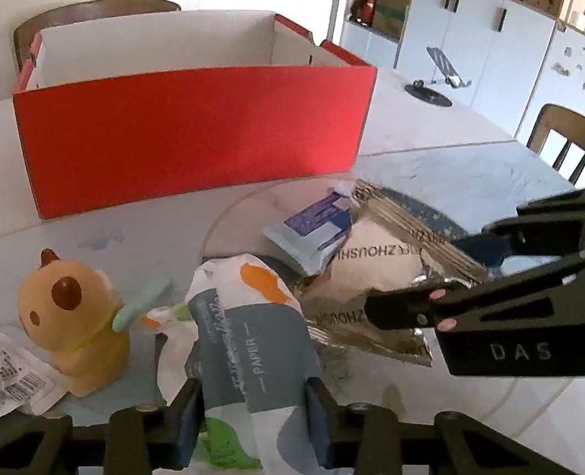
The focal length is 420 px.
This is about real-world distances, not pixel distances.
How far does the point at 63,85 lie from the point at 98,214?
0.108 metres

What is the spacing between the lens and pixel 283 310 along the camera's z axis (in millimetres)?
151

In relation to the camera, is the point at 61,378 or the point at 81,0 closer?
the point at 61,378

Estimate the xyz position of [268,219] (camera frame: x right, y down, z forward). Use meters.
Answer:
(-0.018, -0.014, 0.320)

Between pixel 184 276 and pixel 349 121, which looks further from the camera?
pixel 349 121

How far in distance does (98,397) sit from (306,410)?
12.5 cm

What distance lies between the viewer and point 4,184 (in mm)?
311

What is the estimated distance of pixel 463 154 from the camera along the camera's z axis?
1.598 feet

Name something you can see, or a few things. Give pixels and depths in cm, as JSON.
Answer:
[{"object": "tissue pack", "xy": [252, 357], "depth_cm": 13.3}, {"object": "red box", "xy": [195, 133], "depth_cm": 29.5}]

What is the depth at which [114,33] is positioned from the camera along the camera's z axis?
0.387m

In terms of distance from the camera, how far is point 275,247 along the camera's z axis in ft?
0.976

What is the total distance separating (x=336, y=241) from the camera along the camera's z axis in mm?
293

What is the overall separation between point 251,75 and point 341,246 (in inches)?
5.68

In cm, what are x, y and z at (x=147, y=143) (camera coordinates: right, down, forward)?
(-10.2, -7.0, 28.3)

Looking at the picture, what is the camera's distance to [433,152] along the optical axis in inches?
18.53

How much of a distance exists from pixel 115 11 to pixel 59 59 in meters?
0.727

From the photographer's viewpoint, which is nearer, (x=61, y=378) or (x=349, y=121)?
(x=61, y=378)

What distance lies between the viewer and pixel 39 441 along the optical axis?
71 millimetres
